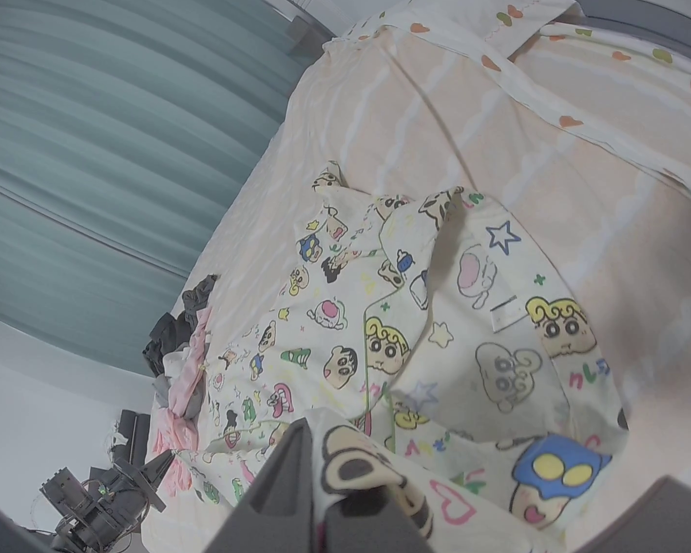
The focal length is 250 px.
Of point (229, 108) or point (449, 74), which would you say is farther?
point (229, 108)

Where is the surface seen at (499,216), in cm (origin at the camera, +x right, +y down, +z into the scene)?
(12.1, -4.7, 18.3)

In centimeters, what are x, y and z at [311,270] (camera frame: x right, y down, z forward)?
(-4.7, -0.9, 34.8)

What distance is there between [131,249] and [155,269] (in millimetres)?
227

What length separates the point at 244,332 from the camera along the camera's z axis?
0.462m

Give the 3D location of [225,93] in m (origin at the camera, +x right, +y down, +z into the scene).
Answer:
(-0.612, -1.004, 1.094)

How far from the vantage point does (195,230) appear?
1.471m

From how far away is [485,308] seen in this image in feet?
0.572

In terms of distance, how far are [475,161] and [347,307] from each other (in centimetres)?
19.5

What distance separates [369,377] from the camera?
8.08 inches

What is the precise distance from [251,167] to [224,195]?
24.2cm

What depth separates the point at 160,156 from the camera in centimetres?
113.6

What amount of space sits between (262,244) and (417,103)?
44.9 cm

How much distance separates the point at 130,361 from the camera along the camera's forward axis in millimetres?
1868

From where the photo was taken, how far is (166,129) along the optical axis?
106.8 centimetres

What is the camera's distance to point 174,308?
1.496 meters

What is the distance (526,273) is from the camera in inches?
6.28

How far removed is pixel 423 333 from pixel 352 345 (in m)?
0.086

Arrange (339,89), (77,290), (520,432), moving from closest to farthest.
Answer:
(520,432)
(339,89)
(77,290)

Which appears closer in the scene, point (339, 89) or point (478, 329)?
point (478, 329)

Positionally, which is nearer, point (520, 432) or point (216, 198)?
point (520, 432)

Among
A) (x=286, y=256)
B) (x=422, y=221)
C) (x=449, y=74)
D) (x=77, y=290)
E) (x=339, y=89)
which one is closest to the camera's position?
(x=422, y=221)

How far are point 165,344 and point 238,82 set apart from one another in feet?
4.481
